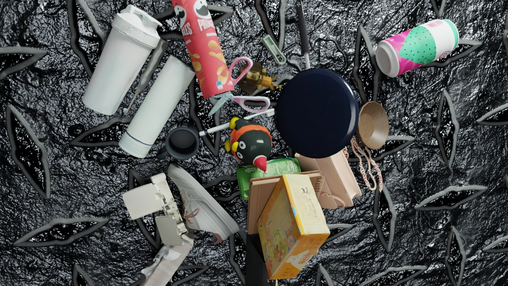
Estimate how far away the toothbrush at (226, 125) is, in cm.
85.8
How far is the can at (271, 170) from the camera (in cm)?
86.7
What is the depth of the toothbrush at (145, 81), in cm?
79.7
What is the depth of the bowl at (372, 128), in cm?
88.6
